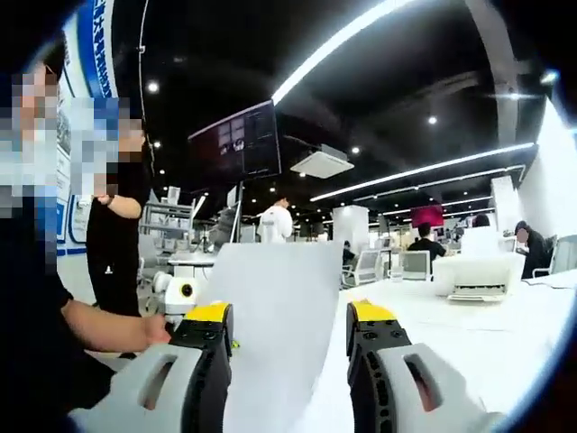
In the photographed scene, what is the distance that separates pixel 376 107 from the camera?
2.229 meters

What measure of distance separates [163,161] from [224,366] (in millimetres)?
4851

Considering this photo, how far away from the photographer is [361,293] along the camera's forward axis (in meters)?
0.740

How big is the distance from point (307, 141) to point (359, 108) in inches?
45.59

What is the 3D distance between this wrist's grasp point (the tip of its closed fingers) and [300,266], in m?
0.095

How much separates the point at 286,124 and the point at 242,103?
82.5 cm

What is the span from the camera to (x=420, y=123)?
88.75 inches

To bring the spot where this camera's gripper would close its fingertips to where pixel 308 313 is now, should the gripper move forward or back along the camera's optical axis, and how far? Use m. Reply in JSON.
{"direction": "forward", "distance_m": 0.055}

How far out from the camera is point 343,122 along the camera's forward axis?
267.2cm

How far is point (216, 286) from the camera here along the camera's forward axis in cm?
27.9

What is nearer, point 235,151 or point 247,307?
point 247,307

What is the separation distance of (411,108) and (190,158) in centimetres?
294.6

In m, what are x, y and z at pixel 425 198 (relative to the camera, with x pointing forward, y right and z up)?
(4.913, 4.387, 0.659)

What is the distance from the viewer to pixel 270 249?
266 millimetres

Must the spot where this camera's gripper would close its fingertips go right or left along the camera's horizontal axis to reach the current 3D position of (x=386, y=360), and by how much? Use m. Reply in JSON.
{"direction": "right", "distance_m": 0.022}

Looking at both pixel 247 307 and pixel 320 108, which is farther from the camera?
pixel 320 108

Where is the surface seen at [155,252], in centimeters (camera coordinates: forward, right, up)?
(232.9, -201.5, -49.4)

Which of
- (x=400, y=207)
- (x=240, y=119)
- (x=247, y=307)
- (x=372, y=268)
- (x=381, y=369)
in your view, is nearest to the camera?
(x=381, y=369)

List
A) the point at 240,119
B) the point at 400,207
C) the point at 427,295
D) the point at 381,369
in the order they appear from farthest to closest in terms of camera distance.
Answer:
the point at 400,207
the point at 240,119
the point at 427,295
the point at 381,369

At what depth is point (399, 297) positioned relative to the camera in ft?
2.031

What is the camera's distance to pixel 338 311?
53.7 cm

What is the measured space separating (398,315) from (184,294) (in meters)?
0.548

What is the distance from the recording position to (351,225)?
18.156ft

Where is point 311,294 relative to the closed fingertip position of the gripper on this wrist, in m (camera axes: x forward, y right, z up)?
(0.066, 0.013, -0.026)

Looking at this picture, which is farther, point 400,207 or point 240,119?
point 400,207

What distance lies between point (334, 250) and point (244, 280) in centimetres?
13.4

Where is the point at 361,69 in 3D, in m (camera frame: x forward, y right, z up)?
(1.642, 0.875, 1.827)
